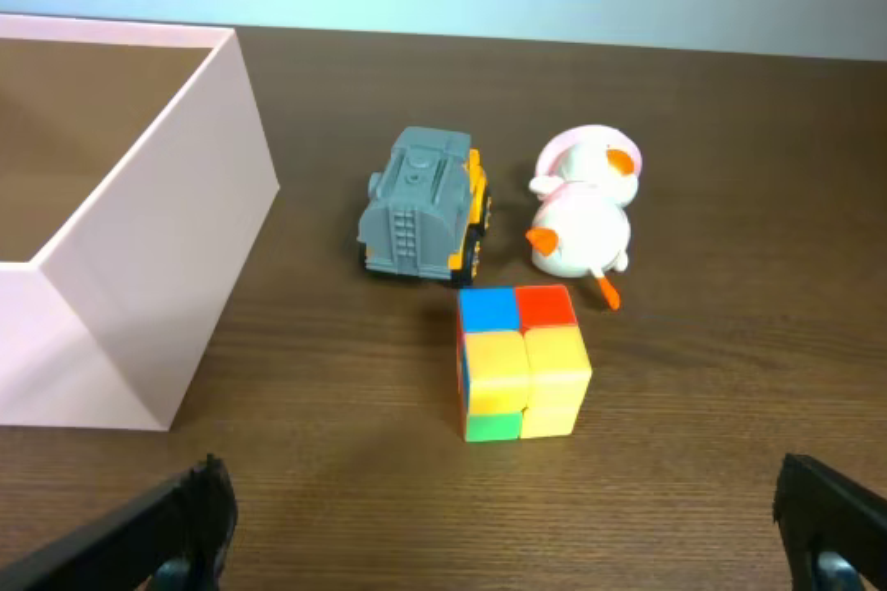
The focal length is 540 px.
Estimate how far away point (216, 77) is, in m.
0.263
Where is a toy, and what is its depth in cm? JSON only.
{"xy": [424, 219], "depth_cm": 25.2}
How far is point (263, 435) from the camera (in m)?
0.237
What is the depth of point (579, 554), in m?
0.211
